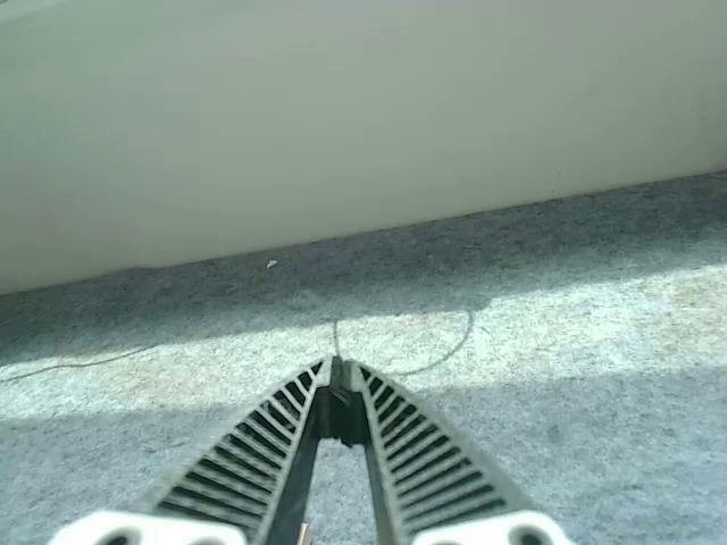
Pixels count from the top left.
direct distance the surface at column 688, row 414–the surface at column 708, row 106: 26.6 centimeters
distance camera to the surface at column 688, row 414: 24.1 centimeters
distance camera to the surface at column 471, row 143: 42.0 centimeters
